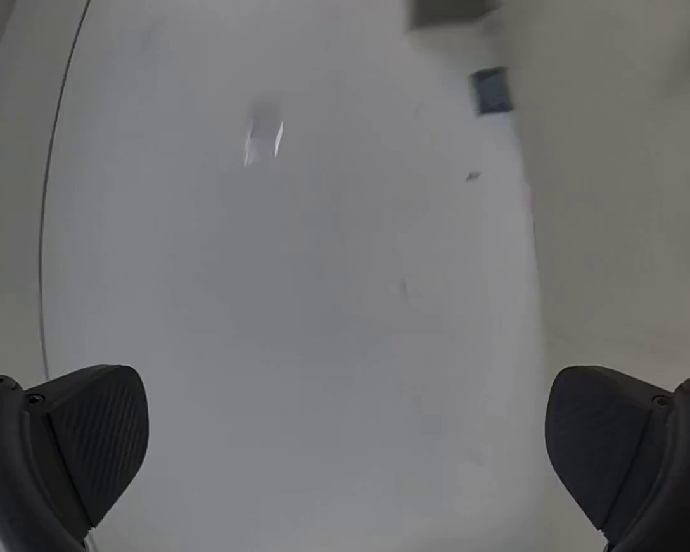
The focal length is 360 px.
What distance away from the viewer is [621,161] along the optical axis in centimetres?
45.6

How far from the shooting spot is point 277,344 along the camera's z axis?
4.541ft

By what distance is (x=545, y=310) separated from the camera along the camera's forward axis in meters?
1.085

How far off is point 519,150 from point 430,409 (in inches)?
37.10

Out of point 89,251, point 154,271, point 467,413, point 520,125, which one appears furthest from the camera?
point 89,251

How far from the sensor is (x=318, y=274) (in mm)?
1323

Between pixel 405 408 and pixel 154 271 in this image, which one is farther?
pixel 154 271

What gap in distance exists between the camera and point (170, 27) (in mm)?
1514

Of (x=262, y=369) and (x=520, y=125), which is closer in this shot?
(x=520, y=125)

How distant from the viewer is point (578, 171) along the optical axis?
66.0 centimetres

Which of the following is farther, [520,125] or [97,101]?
[97,101]

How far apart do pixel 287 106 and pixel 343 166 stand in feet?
1.196

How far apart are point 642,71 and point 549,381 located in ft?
3.419

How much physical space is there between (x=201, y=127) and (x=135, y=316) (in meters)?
0.983

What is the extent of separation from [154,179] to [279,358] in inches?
40.77

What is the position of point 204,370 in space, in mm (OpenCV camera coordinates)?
(-600, 434, 1494)

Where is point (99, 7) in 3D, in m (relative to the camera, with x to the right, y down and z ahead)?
(-1.833, -1.830, 1.692)

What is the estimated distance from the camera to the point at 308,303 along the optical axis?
4.397ft

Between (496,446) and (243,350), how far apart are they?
40.30 inches

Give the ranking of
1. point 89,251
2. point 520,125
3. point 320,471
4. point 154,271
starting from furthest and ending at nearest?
1. point 89,251
2. point 154,271
3. point 320,471
4. point 520,125

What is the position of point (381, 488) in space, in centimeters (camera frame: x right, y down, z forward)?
(13.8, 84.9, 128.9)

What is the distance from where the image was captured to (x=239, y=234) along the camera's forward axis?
141.2 cm

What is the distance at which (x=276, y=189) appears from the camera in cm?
135.6
